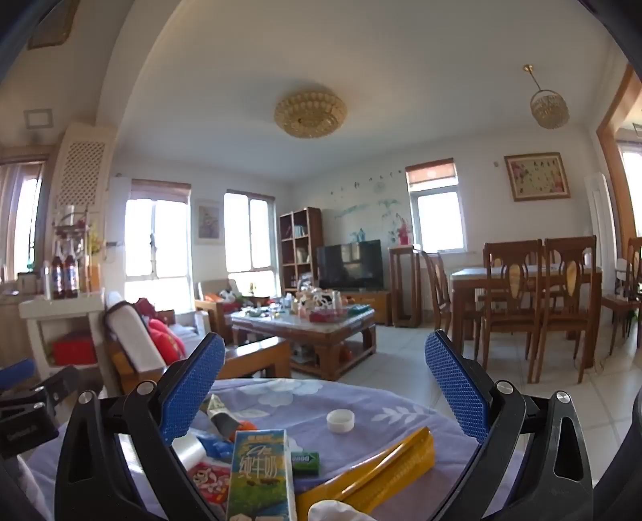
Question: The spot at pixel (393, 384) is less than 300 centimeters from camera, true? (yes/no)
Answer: Yes

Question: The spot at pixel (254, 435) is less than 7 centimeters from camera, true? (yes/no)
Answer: No

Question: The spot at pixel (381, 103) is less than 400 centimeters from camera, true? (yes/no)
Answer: Yes

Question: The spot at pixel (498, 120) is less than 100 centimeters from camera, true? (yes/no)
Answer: No

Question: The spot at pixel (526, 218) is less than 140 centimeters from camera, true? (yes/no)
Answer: No

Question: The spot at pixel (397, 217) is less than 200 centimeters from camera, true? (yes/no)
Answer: No

